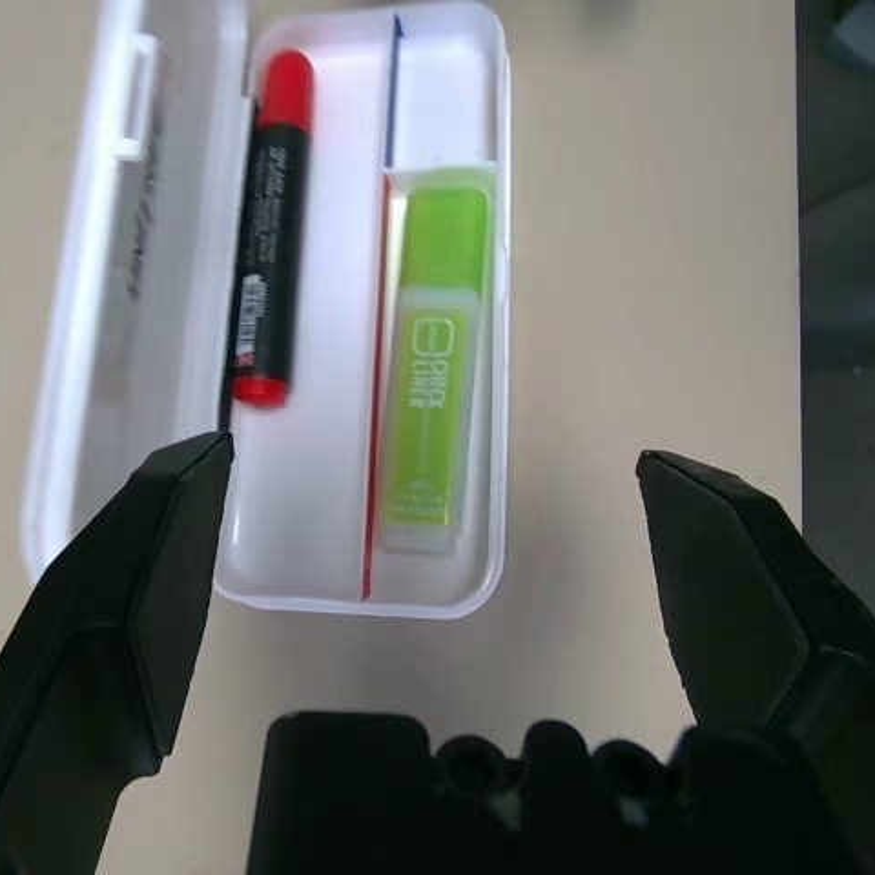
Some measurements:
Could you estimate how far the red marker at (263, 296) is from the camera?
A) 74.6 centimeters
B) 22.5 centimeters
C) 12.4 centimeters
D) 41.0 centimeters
B) 22.5 centimeters
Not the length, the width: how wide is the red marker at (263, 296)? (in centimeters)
1.9 centimeters.
